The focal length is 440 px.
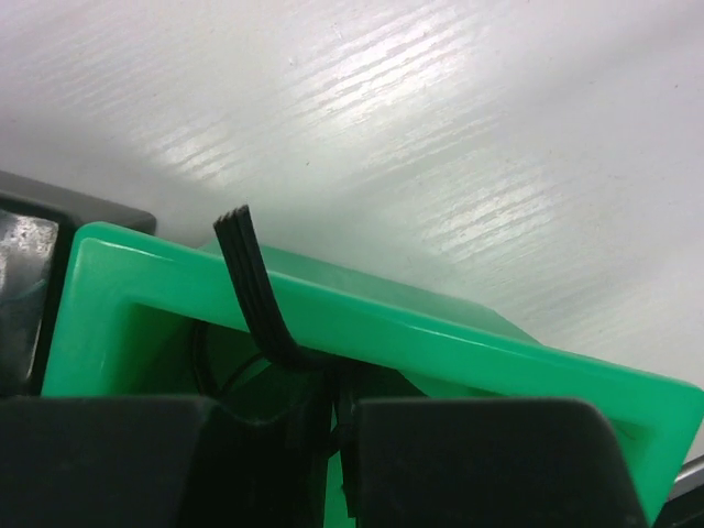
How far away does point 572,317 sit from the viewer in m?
0.168

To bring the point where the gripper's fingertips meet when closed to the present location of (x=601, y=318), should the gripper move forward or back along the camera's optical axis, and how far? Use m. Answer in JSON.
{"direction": "forward", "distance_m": 0.021}

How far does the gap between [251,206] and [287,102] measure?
0.118ft

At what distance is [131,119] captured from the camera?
137 millimetres

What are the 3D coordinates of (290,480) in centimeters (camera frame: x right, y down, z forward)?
(-0.9, 3.0, 6.1)

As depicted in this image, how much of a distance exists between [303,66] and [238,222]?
0.090 m

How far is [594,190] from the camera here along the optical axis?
15.9 centimetres

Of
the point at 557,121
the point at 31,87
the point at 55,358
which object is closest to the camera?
the point at 55,358

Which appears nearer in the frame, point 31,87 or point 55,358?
point 55,358

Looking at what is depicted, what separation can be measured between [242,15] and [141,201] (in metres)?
0.067

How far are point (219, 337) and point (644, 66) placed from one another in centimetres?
17.6

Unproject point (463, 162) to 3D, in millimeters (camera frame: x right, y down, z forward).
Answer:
(38, -37, 151)

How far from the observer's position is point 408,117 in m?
0.146

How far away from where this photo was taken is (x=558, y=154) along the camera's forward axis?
0.508 feet

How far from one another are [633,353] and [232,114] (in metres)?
0.178

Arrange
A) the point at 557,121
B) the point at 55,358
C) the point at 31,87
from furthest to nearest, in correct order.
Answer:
the point at 557,121 > the point at 31,87 > the point at 55,358

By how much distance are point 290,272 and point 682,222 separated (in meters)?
0.153

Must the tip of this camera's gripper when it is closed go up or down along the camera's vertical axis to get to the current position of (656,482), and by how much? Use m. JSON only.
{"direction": "down", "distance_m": 0.026}

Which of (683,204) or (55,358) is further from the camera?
(683,204)

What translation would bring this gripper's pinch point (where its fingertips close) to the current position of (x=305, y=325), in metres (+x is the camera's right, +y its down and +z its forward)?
(-0.003, -0.009, -0.072)

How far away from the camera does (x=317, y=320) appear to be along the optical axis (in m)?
0.077

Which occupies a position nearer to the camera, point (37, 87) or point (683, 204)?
point (37, 87)

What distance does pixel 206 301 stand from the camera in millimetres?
74

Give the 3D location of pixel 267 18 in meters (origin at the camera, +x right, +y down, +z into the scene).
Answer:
(-0.027, -0.078, 0.135)

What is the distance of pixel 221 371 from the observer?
14.9cm

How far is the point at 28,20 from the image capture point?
12.8cm

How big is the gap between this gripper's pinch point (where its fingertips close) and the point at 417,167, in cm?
6.0
